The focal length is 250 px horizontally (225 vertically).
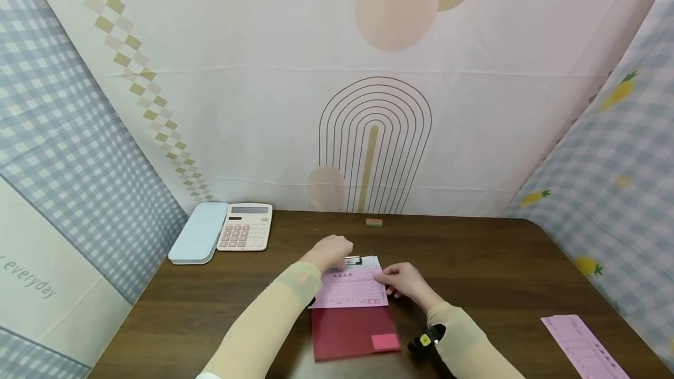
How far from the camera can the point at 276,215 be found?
2.300 feet

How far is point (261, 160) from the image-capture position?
0.613 metres

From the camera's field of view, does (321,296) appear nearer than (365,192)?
Yes

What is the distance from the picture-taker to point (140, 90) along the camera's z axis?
0.453 meters

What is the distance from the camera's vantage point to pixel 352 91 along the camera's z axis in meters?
0.489

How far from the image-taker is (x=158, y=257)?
619 millimetres

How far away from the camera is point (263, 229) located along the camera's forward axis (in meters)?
0.651

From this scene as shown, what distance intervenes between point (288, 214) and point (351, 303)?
0.309 metres

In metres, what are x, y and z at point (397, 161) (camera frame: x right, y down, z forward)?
(0.151, -0.077, 0.605)

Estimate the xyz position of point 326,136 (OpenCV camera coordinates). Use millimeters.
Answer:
(-19, -133, 562)

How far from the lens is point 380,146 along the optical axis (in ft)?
1.904

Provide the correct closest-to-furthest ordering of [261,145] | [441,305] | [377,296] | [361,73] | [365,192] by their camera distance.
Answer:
1. [441,305]
2. [361,73]
3. [377,296]
4. [261,145]
5. [365,192]

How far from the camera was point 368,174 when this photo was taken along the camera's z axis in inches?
25.41

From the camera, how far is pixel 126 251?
51.8cm

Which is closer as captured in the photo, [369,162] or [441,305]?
[441,305]

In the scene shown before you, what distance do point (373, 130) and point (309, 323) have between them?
45.1 cm

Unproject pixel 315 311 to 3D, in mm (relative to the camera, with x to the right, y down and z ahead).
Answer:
(-38, 269, 501)

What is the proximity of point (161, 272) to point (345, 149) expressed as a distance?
511 millimetres

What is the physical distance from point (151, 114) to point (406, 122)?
1.662 ft

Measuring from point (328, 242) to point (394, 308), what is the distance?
201 mm

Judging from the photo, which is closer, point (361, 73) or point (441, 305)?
point (441, 305)

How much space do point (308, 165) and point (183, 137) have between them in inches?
10.86

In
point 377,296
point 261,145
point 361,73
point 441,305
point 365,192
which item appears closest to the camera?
point 441,305
